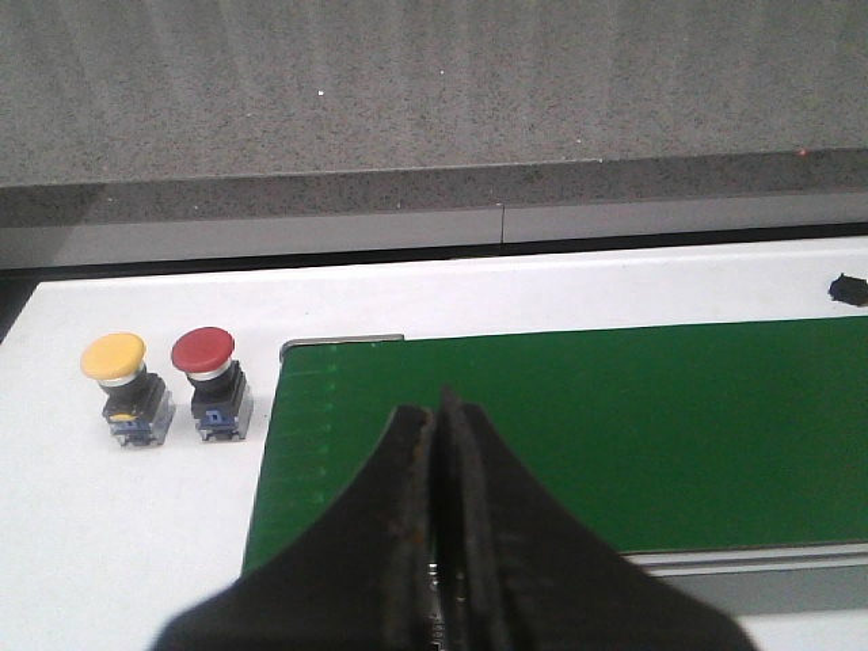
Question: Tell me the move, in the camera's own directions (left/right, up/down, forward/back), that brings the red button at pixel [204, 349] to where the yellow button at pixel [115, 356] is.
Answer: left 5.3 centimetres, down 0.4 centimetres and back 0.3 centimetres

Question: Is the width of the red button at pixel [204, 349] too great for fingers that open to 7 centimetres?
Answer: nope

